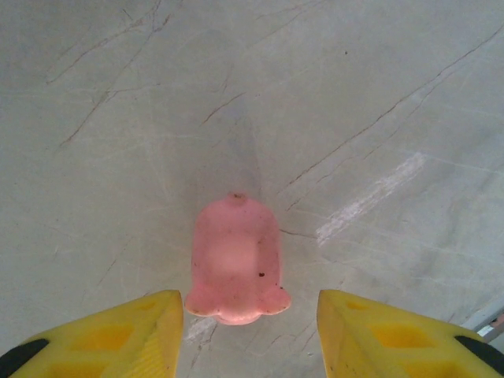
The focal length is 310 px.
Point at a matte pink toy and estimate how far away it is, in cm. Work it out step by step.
Position in the image: (237, 267)
Endpoints: (234, 324), (251, 199)
Size in pixels = sqrt((251 - 234)^2 + (324 - 199)^2) = 126 px
Actual size ≈ 4.1 cm
Distance = focal length * actual size / size in pixels = 310 * 4.1 / 126 = 10.1 cm
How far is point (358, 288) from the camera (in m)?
0.125
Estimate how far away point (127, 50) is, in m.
0.107
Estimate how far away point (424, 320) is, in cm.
6.9
